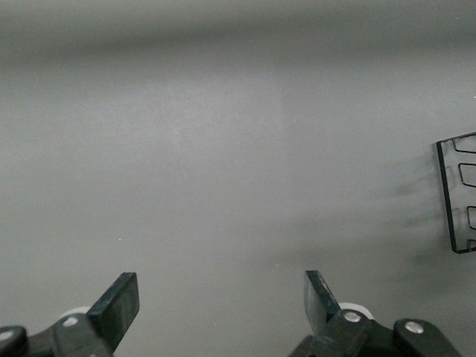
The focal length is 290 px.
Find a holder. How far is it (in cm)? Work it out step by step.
Pixel: (455, 195)
Edge pixels: (454, 137), (454, 251)
Size in pixels = 251 - 137 = 114 px
Real size ≈ 22.7 cm
Distance = focal length * real size / size in pixels = 290 * 22.7 / 114 = 57.7 cm
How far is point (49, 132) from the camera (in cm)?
57.9
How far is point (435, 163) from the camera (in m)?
0.560
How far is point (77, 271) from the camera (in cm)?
60.1
